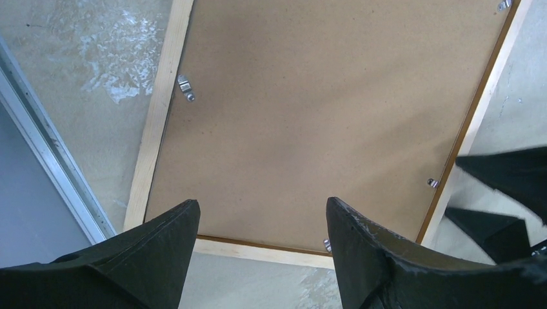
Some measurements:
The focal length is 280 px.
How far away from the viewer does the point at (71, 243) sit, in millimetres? 254 mm
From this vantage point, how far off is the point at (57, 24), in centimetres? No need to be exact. 21 cm
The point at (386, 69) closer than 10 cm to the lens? nope
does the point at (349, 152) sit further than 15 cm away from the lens yep
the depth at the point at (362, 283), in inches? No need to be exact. 4 in
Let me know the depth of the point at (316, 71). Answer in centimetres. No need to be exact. 27 cm
